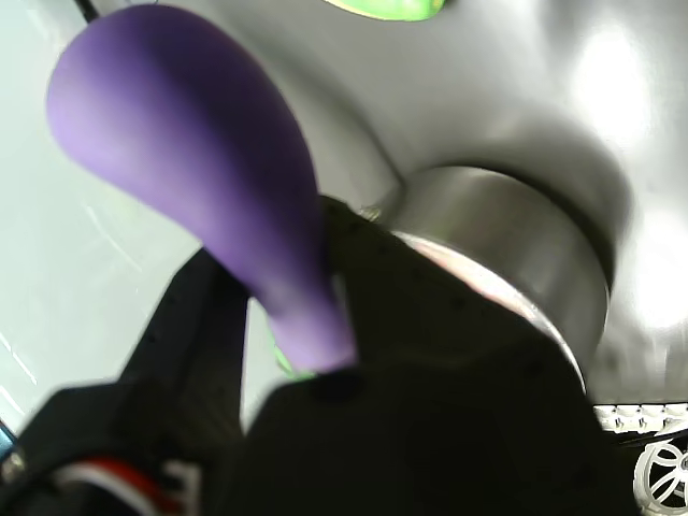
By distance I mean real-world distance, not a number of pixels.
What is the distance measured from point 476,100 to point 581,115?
0.220 ft

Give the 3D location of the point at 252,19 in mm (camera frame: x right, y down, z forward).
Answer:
(-64, -192, 322)

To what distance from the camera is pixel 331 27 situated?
0.938 feet

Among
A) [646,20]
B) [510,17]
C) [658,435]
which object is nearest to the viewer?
[646,20]

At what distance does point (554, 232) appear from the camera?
0.771 feet

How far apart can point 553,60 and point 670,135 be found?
0.259ft

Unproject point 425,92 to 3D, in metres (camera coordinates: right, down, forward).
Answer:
(0.059, -0.108, 0.279)

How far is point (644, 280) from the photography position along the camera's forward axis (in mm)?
249

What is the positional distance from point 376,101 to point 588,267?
0.590 feet

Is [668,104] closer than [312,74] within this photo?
Yes

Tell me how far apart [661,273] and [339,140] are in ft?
0.863

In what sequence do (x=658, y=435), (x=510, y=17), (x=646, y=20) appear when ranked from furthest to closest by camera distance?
1. (x=658, y=435)
2. (x=510, y=17)
3. (x=646, y=20)

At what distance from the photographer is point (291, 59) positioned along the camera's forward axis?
0.329 m

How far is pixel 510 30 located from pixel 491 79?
35mm

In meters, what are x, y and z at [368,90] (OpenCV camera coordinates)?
(0.025, -0.119, 0.306)

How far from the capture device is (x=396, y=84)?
11.34 inches

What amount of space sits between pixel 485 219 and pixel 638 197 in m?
0.104

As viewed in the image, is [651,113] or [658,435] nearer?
[651,113]

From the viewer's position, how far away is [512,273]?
20.4cm

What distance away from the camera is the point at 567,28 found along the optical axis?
0.189m

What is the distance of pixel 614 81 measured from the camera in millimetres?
189

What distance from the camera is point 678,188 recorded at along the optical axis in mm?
197

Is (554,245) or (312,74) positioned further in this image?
(312,74)
